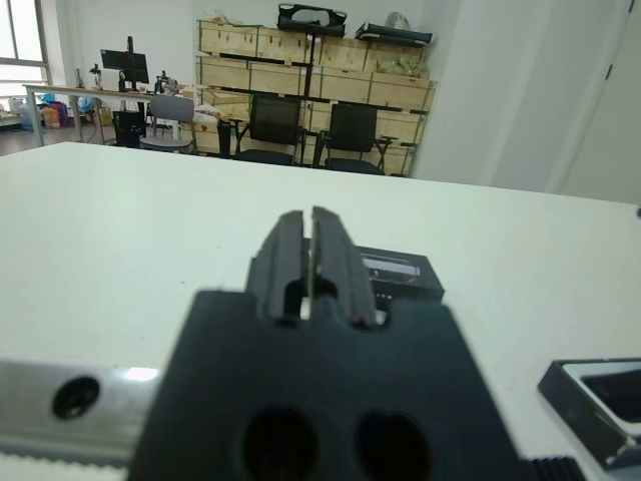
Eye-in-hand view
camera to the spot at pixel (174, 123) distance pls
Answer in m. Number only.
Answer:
2.726
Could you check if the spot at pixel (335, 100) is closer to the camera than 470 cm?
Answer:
Yes.
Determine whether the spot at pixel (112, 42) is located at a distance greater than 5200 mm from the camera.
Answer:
No.
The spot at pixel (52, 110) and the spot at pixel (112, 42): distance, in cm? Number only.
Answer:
216.4
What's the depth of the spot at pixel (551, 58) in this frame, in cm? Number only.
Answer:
202.9
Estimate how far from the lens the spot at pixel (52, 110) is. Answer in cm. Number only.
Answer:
454.6
